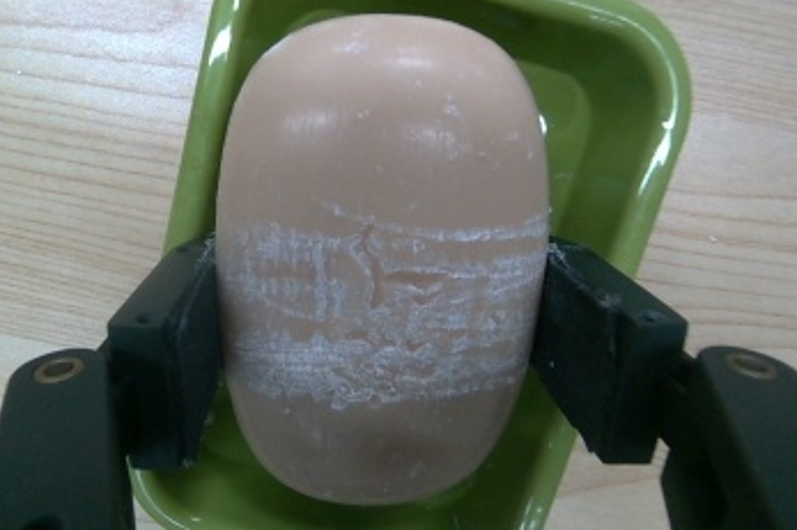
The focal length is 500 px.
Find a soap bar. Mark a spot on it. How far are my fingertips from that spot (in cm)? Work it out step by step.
Where the fingertips would meet: at (385, 283), depth ≈ 11.2 cm
Soap bar: at (382, 221), depth ≈ 7.2 cm
Forward = object depth − fingertip depth = 7.2 − 11.2 = -4.0 cm
Right of the fingertips ≈ -0.4 cm
Down from the fingertips ≈ -1.1 cm
Total distance = √(forward² + right² + down²) = √((-4.0)² + (-0.4)² + (-1.1)²) = 4.2 cm
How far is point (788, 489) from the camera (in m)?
0.05
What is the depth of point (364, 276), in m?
0.07
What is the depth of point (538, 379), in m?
0.09
